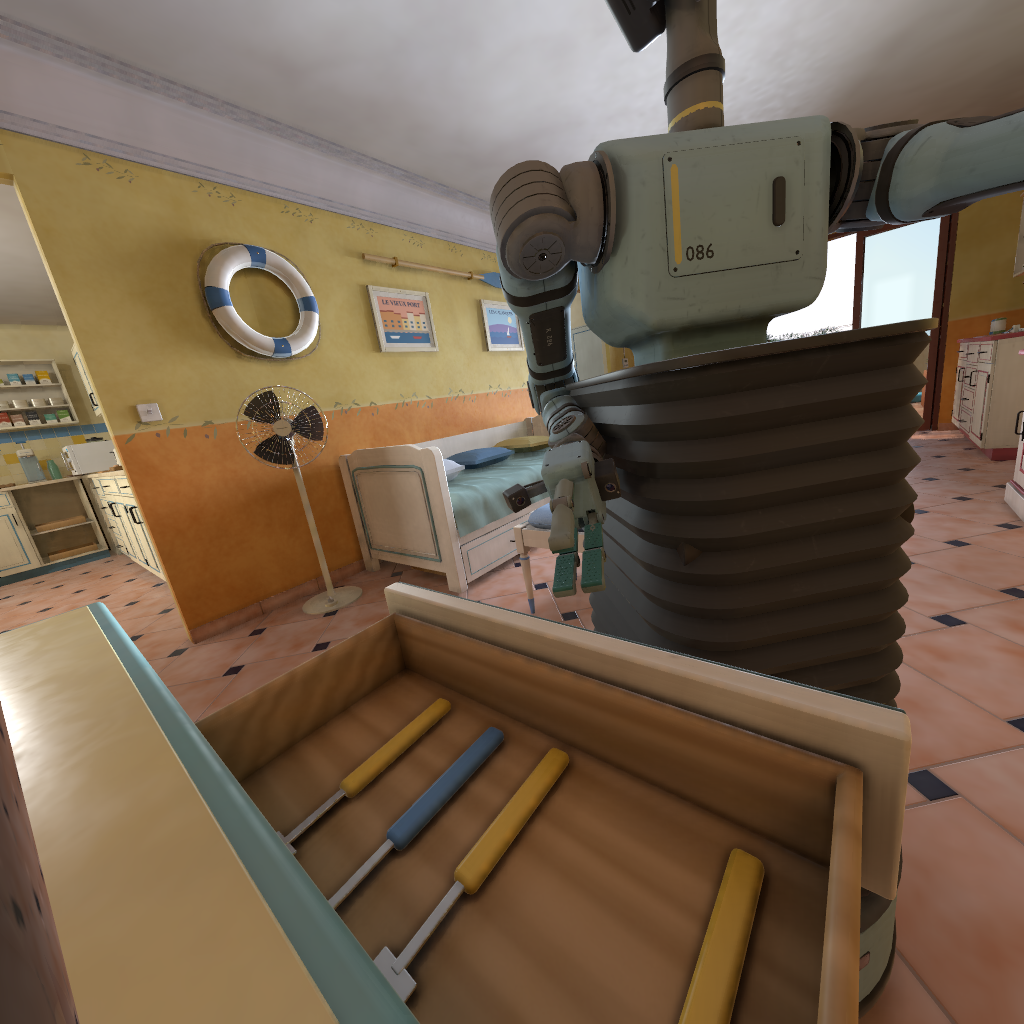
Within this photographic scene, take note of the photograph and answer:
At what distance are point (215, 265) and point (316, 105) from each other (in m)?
0.943

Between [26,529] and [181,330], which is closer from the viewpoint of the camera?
[181,330]

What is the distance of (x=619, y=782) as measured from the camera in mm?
266

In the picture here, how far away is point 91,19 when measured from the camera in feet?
4.982

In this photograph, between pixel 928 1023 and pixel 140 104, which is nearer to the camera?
pixel 928 1023

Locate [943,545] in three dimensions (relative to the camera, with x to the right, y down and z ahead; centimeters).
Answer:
(200.3, 15.6, 193.9)

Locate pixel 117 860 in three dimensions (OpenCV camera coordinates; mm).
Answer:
(-134, 118, 142)

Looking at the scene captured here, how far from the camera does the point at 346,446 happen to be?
8.915ft

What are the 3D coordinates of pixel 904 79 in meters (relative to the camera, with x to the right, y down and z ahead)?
(2.447, -2.696, 2.604)

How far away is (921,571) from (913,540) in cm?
38.7

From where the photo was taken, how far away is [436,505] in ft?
7.051

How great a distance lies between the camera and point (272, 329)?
2352 mm

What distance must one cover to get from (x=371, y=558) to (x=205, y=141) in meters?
2.304

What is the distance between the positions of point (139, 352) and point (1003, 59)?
519.2 centimetres

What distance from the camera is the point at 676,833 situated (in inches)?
9.10

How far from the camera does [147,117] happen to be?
1.865 meters

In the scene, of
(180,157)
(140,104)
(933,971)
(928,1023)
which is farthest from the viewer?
(180,157)

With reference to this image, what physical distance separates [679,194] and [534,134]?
9.542ft

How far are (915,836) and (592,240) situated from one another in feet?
4.007

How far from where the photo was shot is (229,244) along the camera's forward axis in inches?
85.75

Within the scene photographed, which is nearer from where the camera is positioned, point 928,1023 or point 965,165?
point 965,165

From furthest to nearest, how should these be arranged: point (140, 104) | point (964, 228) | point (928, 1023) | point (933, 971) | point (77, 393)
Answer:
point (77, 393)
point (964, 228)
point (140, 104)
point (933, 971)
point (928, 1023)

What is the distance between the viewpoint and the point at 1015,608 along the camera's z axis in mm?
1430
